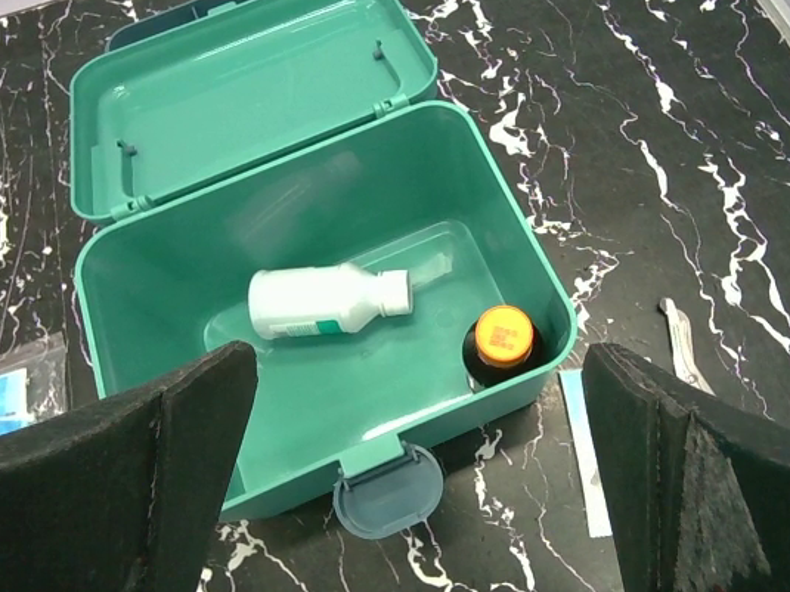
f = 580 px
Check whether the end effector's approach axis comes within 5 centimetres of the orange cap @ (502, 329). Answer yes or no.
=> No.
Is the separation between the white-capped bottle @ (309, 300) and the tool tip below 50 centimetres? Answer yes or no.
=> Yes.
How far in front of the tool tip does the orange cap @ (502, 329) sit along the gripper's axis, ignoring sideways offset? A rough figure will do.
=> 8 centimetres.
